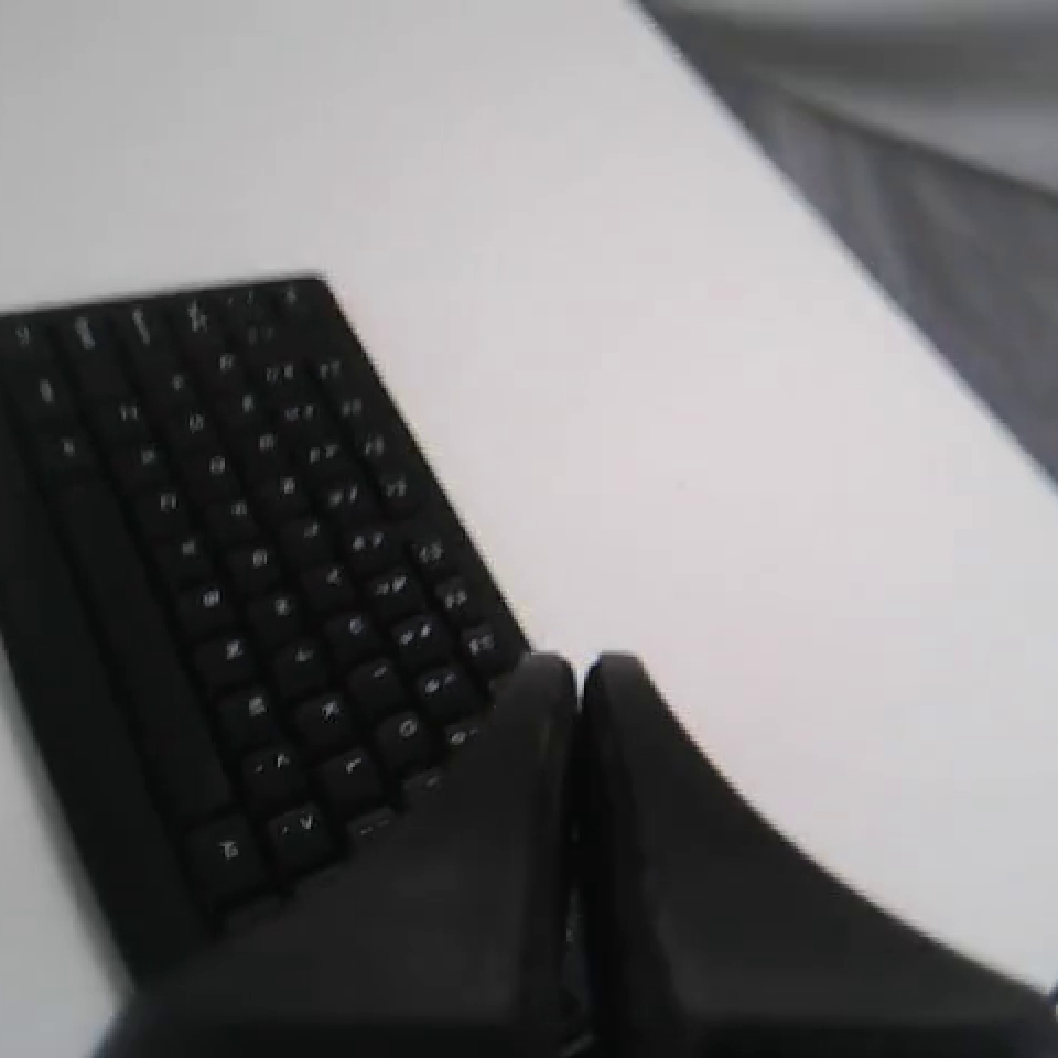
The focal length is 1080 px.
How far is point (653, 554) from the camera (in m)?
0.450
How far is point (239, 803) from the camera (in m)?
0.306
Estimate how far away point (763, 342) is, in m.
0.567
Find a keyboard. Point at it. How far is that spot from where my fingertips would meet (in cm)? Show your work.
Where the fingertips would meet: at (579, 791), depth ≈ 12.0 cm
Keyboard: at (261, 629), depth ≈ 33.6 cm
Ahead = object depth - fingertip depth = 33.6 - 12.0 = 21.6 cm
Right of the fingertips ≈ -9.5 cm
Down from the fingertips ≈ 1.1 cm
Straight-line distance = sqrt(ahead^2 + right^2 + down^2) = sqrt(21.6^2 + (-9.5)^2 + 1.1^2) = 23.6 cm
